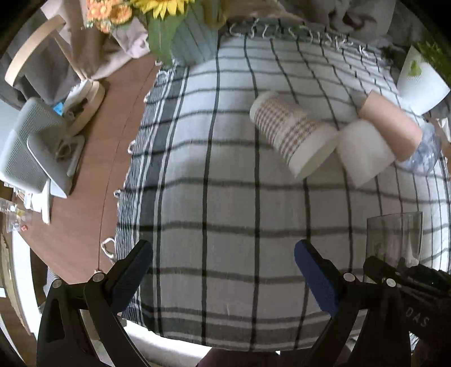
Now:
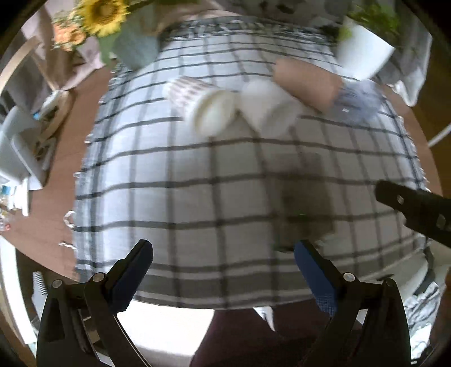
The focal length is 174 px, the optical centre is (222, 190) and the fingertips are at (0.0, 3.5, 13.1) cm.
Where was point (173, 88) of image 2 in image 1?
[270, 110]
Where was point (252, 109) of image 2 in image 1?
[359, 159]
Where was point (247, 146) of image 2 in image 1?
[340, 194]
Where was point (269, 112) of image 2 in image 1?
[377, 166]
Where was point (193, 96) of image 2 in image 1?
[305, 132]
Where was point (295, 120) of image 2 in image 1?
[384, 169]
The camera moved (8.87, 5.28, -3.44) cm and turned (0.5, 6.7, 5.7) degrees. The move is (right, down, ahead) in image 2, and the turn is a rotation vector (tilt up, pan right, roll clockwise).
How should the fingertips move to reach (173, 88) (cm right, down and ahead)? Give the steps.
In image 1: (270, 110)
Lens distortion: too large to triangulate
Estimated depth ≈ 20.5 cm
Right of the camera ≈ -6.9 cm
Down from the camera ≈ -14.3 cm
Offset = (right, down, depth) - fingertips = (-6.9, -14.3, 20.5) - (0.0, 3.5, 13.1) = (-6.9, -17.8, 7.4) cm
Would the fingertips close on that exact spot? no
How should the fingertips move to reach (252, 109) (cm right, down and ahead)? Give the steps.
In image 1: (359, 159)
Lens distortion: too large to triangulate
Estimated depth ≈ 19.2 cm
Right of the camera ≈ 3.6 cm
Down from the camera ≈ -9.8 cm
Offset = (right, down, depth) - fingertips = (3.6, -9.8, 19.2) - (0.0, 3.5, 13.1) = (3.6, -13.3, 6.1) cm
Would the fingertips close on that exact spot? no
